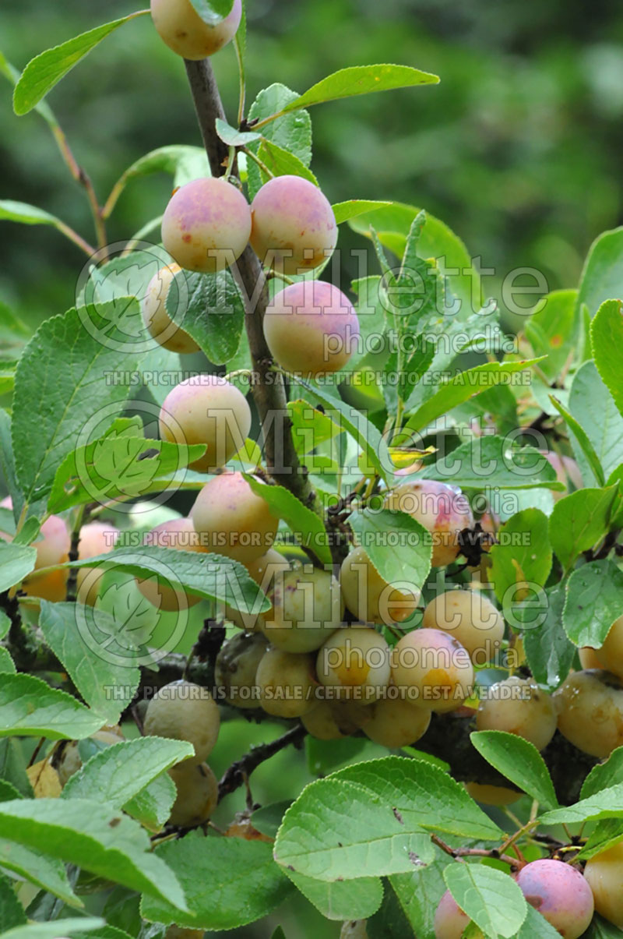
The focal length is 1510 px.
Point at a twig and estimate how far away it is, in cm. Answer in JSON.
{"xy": [256, 760], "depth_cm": 55.4}
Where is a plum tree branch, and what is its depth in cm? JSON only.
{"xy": [253, 307], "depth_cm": 46.9}
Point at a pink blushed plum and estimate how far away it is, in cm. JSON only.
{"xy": [206, 419], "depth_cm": 47.7}
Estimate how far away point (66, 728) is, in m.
0.395
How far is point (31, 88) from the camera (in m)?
0.460
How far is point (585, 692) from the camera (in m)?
0.504
